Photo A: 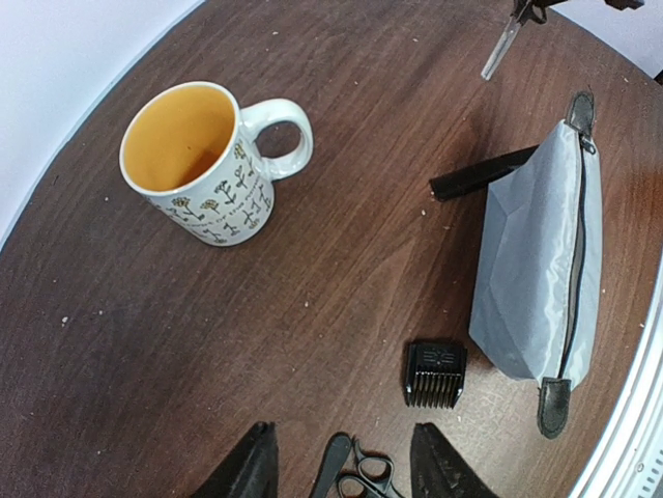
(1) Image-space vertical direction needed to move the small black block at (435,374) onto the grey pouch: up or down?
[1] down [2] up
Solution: [2]
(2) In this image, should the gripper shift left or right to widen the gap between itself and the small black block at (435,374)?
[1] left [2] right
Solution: [1]
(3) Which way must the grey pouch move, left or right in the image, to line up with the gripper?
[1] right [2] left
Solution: [2]
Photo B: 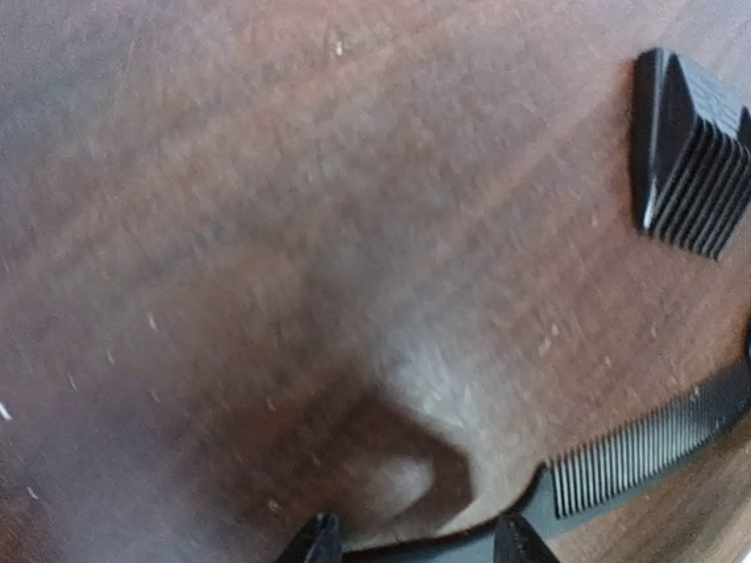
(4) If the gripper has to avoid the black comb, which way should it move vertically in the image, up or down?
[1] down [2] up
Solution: [1]
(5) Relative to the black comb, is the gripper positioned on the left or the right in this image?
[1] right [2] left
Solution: [2]
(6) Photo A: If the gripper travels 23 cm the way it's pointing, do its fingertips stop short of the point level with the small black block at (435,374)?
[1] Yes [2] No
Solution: [2]
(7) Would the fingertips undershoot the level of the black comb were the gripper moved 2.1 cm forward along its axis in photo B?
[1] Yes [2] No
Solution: [1]
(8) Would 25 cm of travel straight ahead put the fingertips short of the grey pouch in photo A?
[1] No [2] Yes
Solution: [1]
